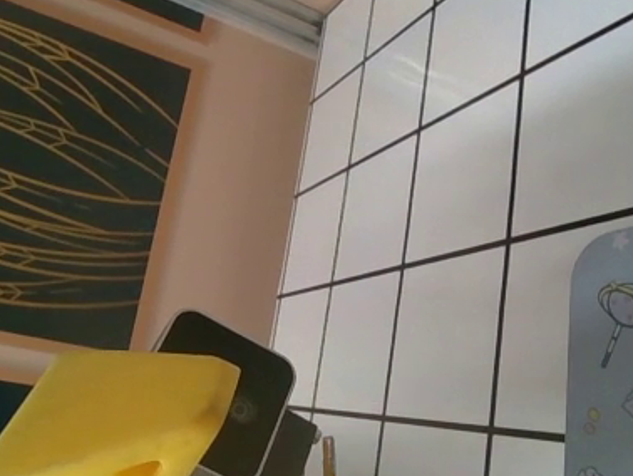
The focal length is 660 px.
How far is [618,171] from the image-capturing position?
11.87 inches

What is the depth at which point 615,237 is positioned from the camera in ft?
0.65

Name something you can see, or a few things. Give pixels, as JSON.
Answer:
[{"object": "key", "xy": [330, 468]}]

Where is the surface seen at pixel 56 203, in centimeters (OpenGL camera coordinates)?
(-24.7, 3.2, -62.8)

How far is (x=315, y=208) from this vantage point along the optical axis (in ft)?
1.97

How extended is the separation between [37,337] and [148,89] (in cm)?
27.2

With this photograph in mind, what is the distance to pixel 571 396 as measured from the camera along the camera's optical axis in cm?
19.8

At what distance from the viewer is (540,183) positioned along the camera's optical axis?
0.35 m

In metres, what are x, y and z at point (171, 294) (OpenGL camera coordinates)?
(-0.145, -0.057, -0.659)

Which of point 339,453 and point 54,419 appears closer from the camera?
point 54,419

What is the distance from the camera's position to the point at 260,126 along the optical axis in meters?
0.74

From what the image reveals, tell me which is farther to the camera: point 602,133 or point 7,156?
point 7,156

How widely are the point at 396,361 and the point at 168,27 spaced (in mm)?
467

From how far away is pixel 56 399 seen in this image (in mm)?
97

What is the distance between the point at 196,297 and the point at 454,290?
0.35 meters

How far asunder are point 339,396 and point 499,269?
17.3 cm

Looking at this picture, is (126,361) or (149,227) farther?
(149,227)

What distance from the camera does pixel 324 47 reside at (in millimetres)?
682
